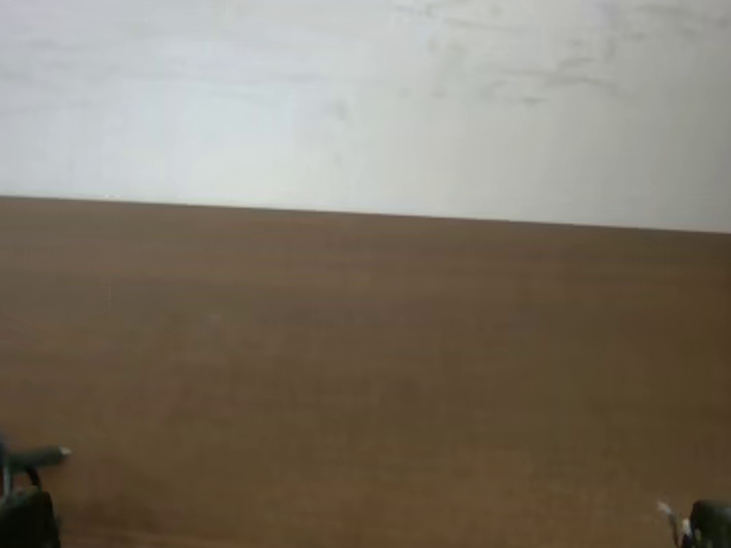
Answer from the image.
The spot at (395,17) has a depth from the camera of 55.2 cm.
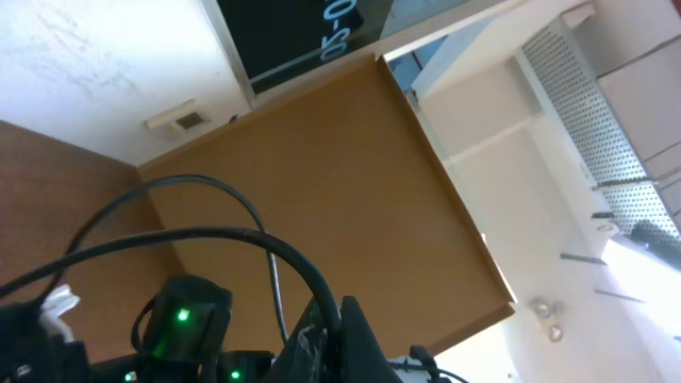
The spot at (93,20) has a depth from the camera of 46.1 cm.
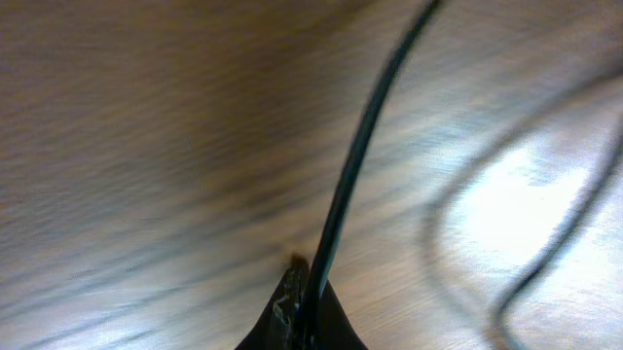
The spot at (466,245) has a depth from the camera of 10.8 cm.
